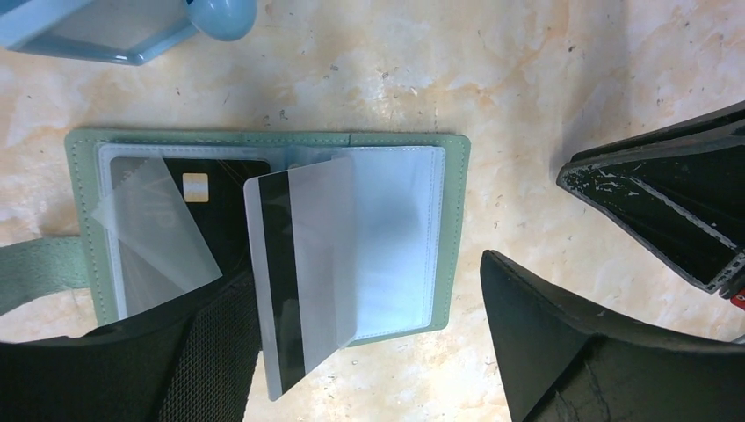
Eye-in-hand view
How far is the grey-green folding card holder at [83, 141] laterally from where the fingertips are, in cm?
Left by 10.6 centimeters.
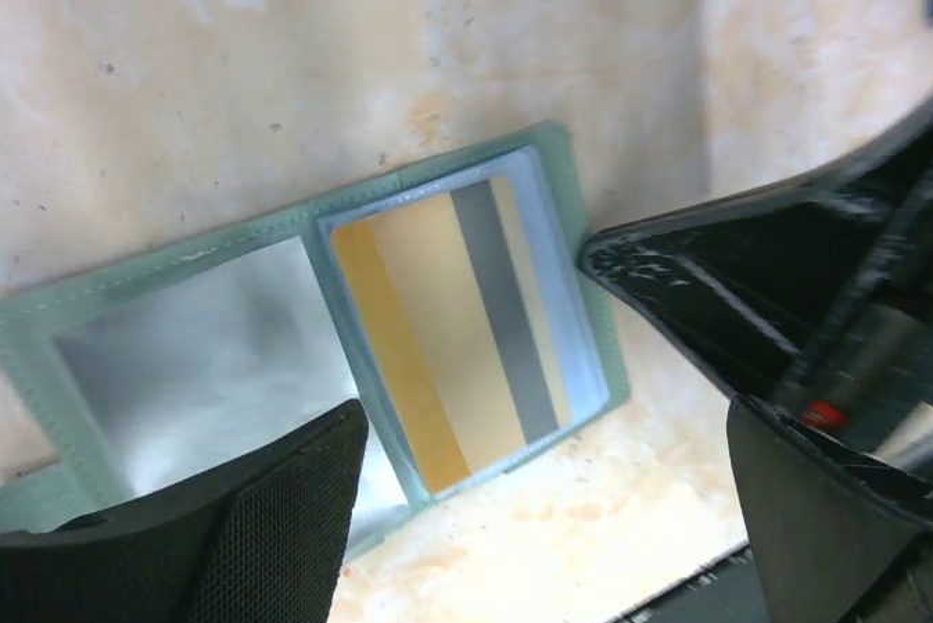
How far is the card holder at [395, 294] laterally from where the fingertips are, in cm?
Left by 4.7 centimeters.
